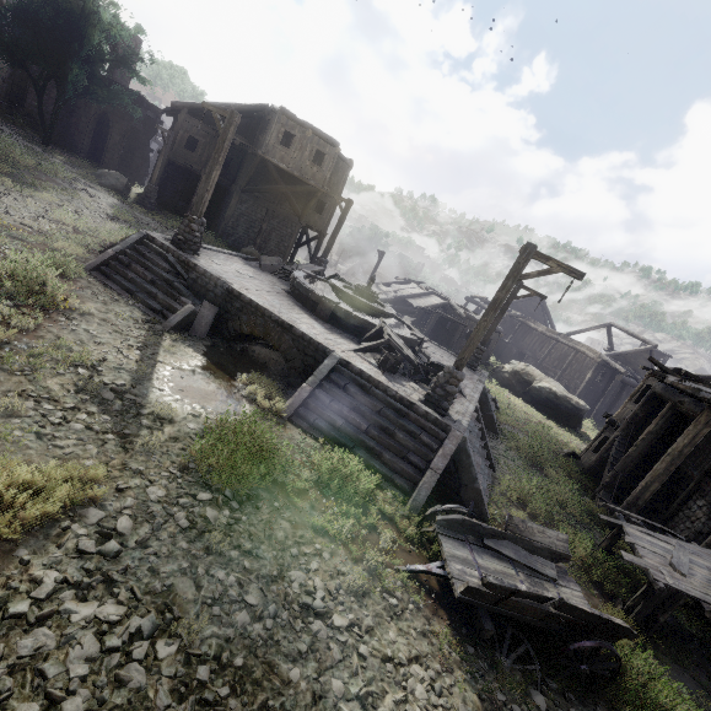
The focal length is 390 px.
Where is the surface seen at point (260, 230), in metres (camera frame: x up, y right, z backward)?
(9.24, -6.98, -28.41)

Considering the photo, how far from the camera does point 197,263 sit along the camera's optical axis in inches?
482

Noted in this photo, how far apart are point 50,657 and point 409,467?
276 inches

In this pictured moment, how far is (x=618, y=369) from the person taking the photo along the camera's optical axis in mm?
31905

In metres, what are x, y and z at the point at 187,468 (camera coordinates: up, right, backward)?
(-1.86, -2.80, -6.50)

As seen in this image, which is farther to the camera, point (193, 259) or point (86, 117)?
point (86, 117)

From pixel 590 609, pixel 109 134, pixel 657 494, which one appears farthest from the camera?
pixel 109 134

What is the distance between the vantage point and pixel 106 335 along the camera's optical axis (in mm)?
8971

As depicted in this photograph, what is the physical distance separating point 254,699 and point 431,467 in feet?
19.2

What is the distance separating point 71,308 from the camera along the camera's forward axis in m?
9.31

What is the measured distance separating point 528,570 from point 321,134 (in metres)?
26.4

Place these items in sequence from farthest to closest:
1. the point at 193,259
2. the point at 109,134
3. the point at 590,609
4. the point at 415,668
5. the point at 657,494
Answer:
the point at 109,134
the point at 657,494
the point at 193,259
the point at 590,609
the point at 415,668

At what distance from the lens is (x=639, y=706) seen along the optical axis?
244 inches

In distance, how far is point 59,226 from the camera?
14167mm

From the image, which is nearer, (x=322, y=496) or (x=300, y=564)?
(x=300, y=564)

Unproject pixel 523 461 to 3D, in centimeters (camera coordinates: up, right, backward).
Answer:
(-404, 646, -1547)

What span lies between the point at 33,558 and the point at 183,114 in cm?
2948

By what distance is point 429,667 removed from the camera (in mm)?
5416

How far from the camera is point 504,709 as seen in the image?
5.44 metres

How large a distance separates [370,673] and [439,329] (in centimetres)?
2949

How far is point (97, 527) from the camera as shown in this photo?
4.86 meters

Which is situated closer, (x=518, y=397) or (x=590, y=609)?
(x=590, y=609)

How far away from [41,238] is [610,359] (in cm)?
3840
